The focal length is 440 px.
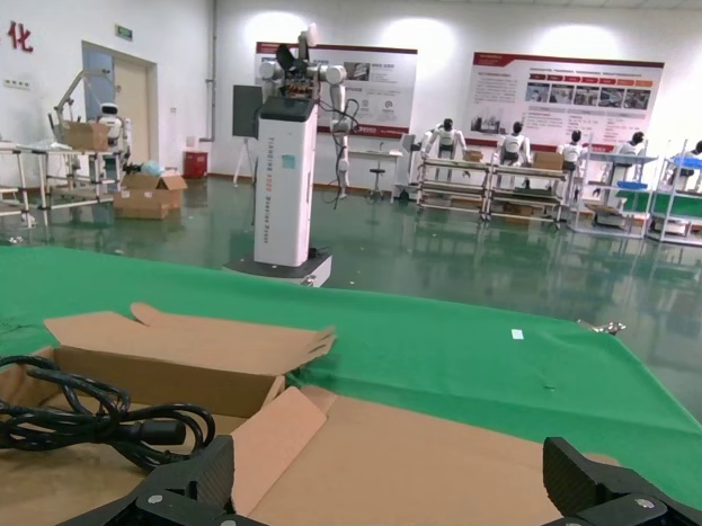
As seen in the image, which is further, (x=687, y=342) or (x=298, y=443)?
(x=687, y=342)

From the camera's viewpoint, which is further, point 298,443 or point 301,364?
point 301,364

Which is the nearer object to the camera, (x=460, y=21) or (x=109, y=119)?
(x=109, y=119)

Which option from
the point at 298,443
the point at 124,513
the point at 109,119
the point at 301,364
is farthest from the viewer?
the point at 109,119

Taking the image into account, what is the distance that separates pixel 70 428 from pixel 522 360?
1.750 ft

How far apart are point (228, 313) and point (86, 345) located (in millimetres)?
248

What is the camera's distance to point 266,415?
365mm

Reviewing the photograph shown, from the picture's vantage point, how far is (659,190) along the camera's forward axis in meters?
5.16

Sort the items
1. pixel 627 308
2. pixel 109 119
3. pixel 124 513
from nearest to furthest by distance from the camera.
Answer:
pixel 124 513
pixel 627 308
pixel 109 119

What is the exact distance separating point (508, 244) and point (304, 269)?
2889mm

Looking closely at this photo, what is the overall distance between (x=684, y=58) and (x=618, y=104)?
92.1 centimetres

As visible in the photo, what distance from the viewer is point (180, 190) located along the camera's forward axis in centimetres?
522.9

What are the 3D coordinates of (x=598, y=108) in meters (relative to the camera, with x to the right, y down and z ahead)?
(3.412, -2.126, 5.991)

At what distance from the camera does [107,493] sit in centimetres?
34.0

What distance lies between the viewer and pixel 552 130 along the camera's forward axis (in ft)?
20.15

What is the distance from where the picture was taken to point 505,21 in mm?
5967

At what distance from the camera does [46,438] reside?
1.187ft

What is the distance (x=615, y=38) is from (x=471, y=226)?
10.759ft

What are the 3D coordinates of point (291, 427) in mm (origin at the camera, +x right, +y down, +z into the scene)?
(-52, 144, 385)

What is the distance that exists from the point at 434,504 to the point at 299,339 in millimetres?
304

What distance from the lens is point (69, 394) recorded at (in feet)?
1.24

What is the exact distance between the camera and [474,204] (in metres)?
6.14

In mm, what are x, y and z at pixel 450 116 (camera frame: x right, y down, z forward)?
(1433, -2118, 6358)
